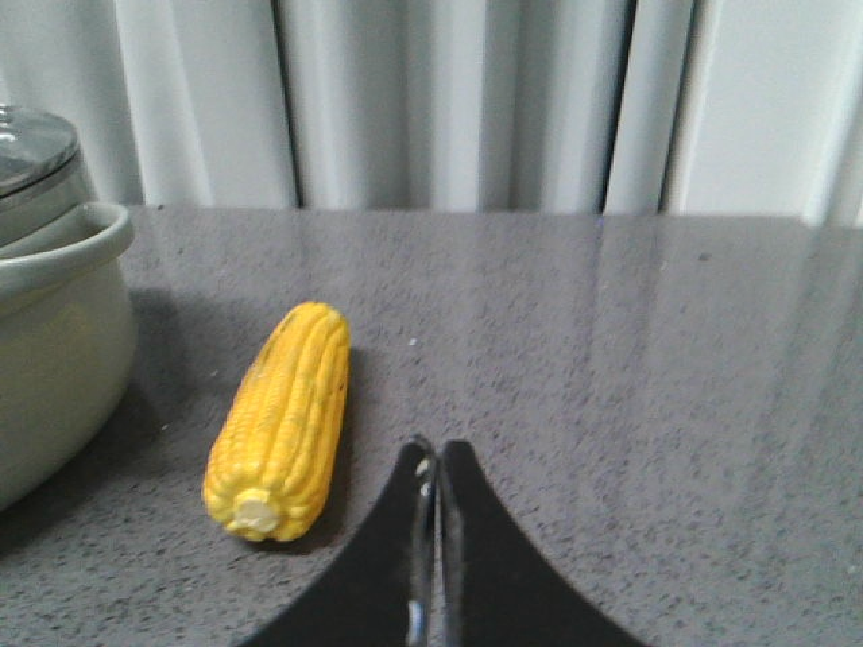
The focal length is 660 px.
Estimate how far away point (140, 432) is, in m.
0.344
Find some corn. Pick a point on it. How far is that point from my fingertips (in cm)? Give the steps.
Where the fingertips would meet: pixel (440, 488), depth ≈ 11.7 cm
Corn: pixel (264, 491), depth ≈ 25.6 cm
Forward = object depth - fingertip depth = 25.6 - 11.7 = 13.9 cm
Right of the fingertips ≈ -6.7 cm
Down from the fingertips ≈ 3.8 cm
Total distance = √(forward² + right² + down²) = √(13.9² + (-6.7)² + 3.8²) = 15.9 cm
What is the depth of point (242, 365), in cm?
39.9
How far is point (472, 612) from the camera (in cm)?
6.7
